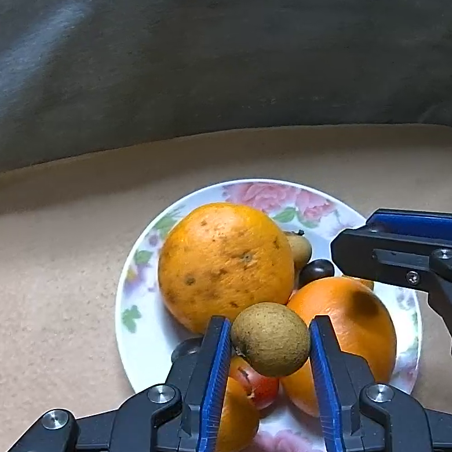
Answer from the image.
hey which is further back, the small tan fruit at <269, 334> or the flowered plate at <288, 444>
Answer: the flowered plate
Can you estimate how wide the small tan fruit at <269, 334> actually is?
Answer: 2.6 centimetres
What distance separates the small dark fruit at <320, 266> from the camera?
Answer: 22.3 centimetres
What distance is there between the small tan fruit at <269, 334> and the small dark fruit at <320, 266>?
Answer: 11.8 centimetres
